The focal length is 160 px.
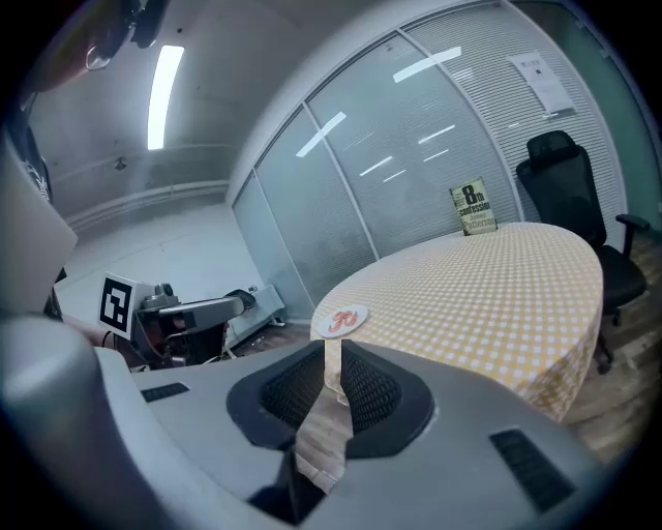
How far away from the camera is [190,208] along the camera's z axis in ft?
6.80

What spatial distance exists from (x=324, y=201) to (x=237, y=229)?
1984 millimetres

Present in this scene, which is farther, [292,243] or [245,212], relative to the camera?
[245,212]

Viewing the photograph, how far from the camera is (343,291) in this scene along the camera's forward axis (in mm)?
699

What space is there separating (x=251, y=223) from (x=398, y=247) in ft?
6.89

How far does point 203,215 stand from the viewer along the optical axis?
2200 millimetres

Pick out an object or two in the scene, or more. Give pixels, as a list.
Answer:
- black office chair (564, 185)
- small upright sign card (474, 207)

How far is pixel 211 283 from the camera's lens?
2125mm

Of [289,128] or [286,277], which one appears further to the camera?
[286,277]

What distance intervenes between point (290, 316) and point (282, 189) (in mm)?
1912

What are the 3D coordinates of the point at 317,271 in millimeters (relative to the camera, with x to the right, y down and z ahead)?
(-158, 91, 1754)

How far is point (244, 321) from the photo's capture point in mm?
2010

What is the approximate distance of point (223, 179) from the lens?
7.342ft

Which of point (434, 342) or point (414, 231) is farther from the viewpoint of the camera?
point (414, 231)

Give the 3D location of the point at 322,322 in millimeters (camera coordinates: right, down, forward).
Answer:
(-28, 184, 471)

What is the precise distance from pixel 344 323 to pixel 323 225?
3.966 ft

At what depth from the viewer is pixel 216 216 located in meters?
2.34

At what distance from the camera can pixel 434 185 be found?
2.808 ft
